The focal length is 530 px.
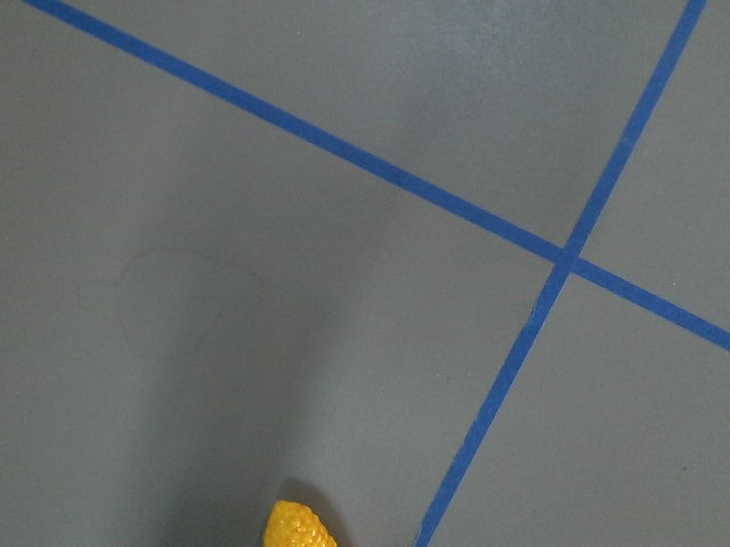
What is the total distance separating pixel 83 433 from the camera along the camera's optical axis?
309 millimetres

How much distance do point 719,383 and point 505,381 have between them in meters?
0.13

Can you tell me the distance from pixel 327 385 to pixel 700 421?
223mm

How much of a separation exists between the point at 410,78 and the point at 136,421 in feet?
0.84

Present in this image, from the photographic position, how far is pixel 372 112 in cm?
30.2

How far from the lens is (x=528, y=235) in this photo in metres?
0.31

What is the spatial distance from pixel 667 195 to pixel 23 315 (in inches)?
15.04

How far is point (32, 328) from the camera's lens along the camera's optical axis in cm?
30.6

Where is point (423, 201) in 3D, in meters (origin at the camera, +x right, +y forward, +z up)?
(0.034, 0.305, 0.041)

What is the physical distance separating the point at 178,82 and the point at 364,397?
0.691ft

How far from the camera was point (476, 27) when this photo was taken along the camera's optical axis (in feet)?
0.99

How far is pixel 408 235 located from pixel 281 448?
0.15m

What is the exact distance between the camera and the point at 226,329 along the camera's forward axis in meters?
0.31

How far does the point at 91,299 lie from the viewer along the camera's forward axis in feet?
1.00

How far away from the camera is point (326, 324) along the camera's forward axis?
0.31 m

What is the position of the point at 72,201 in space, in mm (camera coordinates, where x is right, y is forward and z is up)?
(-168, 302, 41)

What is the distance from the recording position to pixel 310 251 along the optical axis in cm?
30.5

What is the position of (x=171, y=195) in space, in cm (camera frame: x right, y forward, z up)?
(-11.1, 30.2, 4.4)
